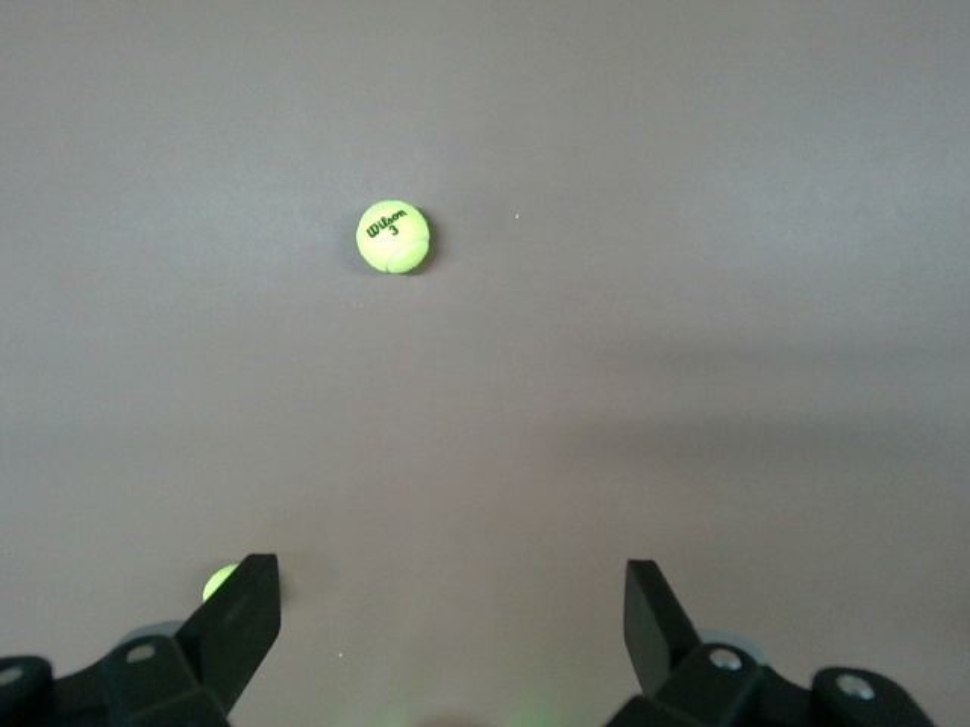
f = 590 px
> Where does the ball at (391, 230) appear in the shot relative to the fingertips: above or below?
above
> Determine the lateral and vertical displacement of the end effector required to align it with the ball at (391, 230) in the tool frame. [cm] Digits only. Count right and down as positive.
(-8.0, -15.6)
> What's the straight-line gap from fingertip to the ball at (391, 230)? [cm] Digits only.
42.6
